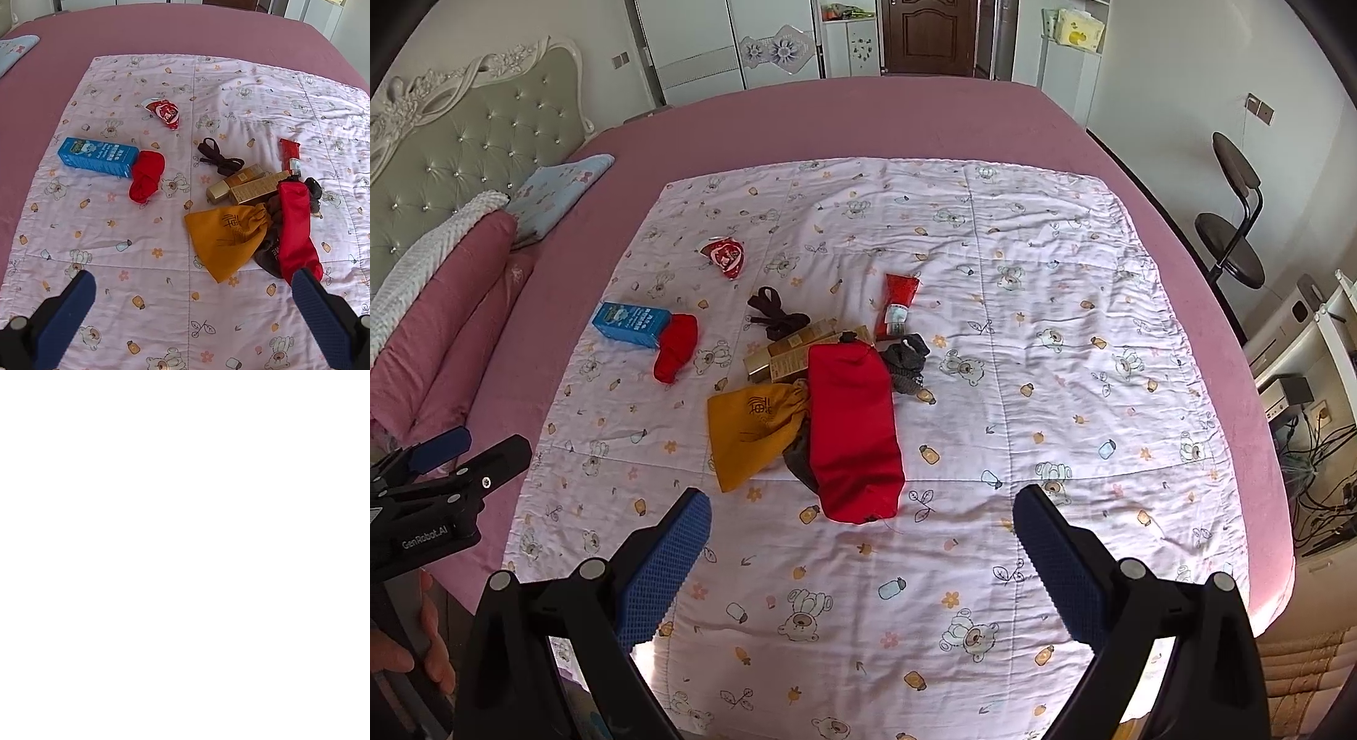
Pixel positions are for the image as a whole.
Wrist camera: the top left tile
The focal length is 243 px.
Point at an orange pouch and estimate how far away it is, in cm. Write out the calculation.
Location: (227, 239)
Endpoints: (194, 250), (265, 235)
Size in the image = √((265 − 194)² + (250 − 235)²) = 73 px
Physical size ≈ 11.7 cm
Distance = focal length × physical size ÷ size in the image = 243 × 11.7 ÷ 73 = 38.9 cm
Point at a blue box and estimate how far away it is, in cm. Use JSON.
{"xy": [97, 157], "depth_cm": 43.4}
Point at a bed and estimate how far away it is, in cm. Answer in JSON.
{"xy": [8, 160], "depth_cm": 47.7}
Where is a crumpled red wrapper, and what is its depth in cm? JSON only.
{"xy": [165, 113], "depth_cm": 52.9}
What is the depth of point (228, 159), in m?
0.488
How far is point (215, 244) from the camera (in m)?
0.395
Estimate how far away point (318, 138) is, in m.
0.562
